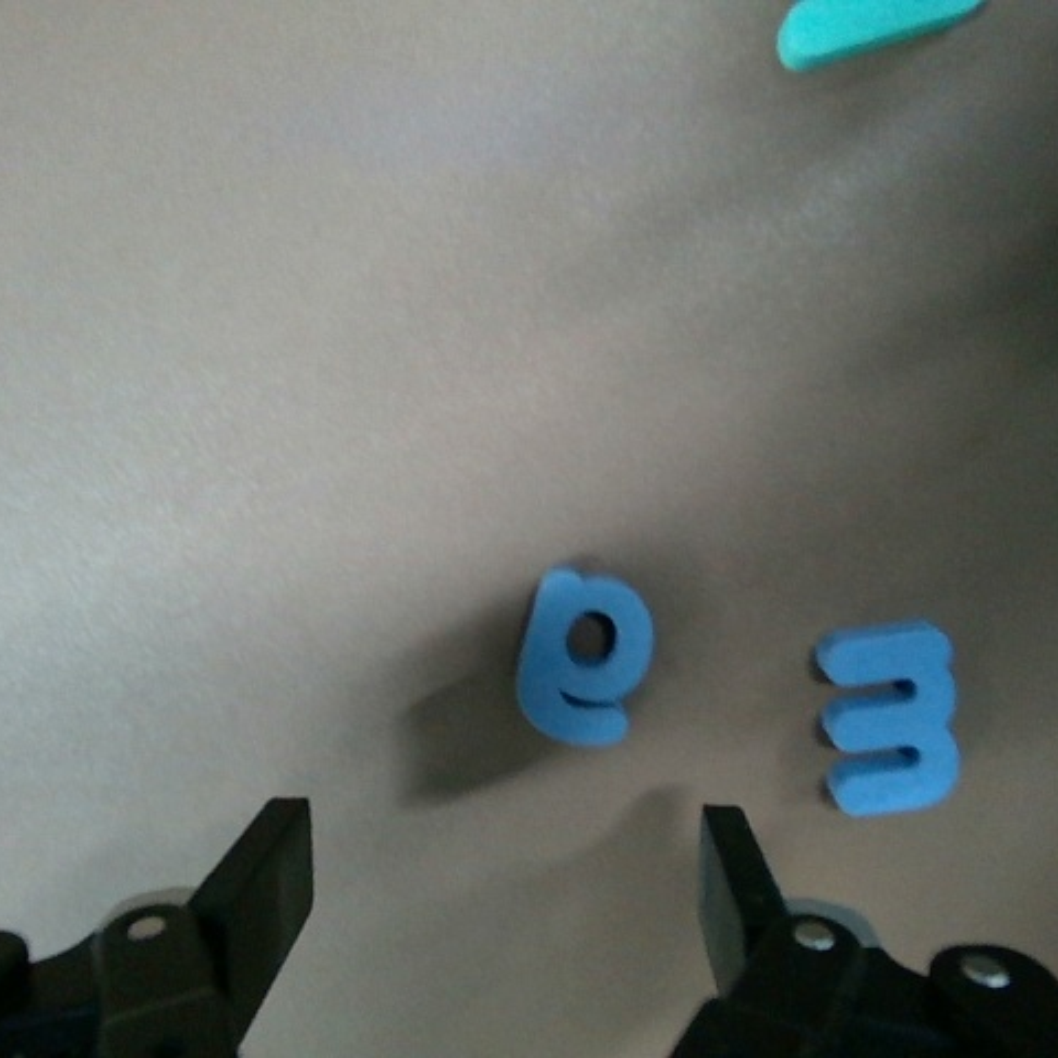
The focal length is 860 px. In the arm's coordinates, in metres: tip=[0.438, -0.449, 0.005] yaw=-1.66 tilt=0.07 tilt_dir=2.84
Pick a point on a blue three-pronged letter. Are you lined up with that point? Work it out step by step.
Blue three-pronged letter: pixel (889, 717)
Spot straight below the gripper: (509, 827)
Gap right in the picture ≈ 0.075 m
Gap up in the picture ≈ 0.026 m
Picture right, in the arm's axes = (cos(yaw), sin(yaw)) = (cos(-1.66), sin(-1.66)) = (-0.089, -0.996)
Picture up, in the arm's axes = (-sin(yaw), cos(yaw)) = (0.996, -0.089)
Move = gap right × picture right + gap up × picture up = 0.075 × (-0.089, -0.996) + 0.026 × (0.996, -0.089) = (0.019, -0.077) m
Goal = tip + move = (0.438, -0.449) + (0.019, -0.077) = (0.457, -0.526) m
Distance to move = √(0.019² + (-0.077)²) = 0.079 m
Lined up (within 0.02 m)? 0.079 ≥ 0.02, so no
